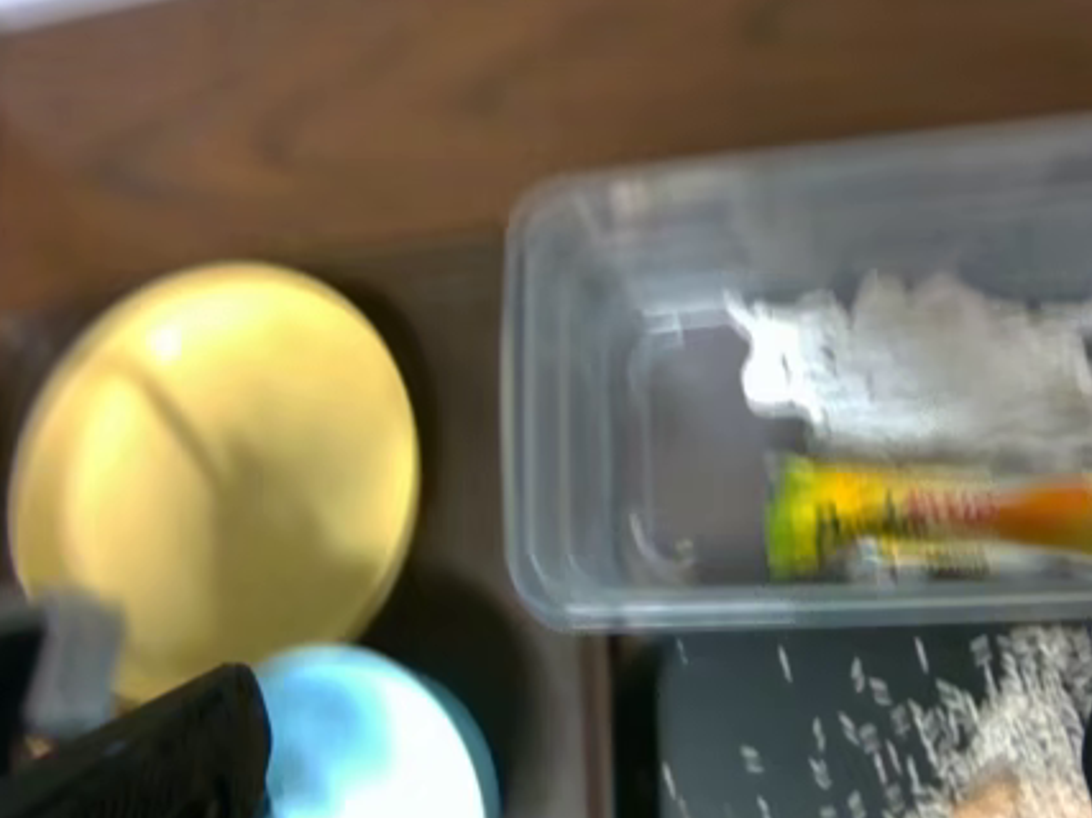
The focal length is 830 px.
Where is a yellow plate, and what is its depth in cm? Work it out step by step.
Location: (216, 497)
Endpoints: (10, 533), (410, 409)
Size in the image = √((410 - 10)² + (533 - 409)²) = 419 px
Actual size ≈ 18.3 cm
Depth = focal length × actual size / size in the image = 830 × 18.3 / 419 = 36.3 cm
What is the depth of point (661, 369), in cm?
34.0
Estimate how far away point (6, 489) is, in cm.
38.1
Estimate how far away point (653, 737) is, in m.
0.31
